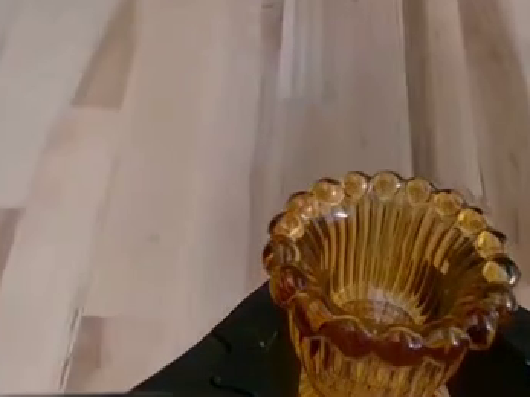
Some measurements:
Question: Would you say the end effector should go up or down, in its camera view, to point directly at the amber candle stick holder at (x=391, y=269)?
Answer: up

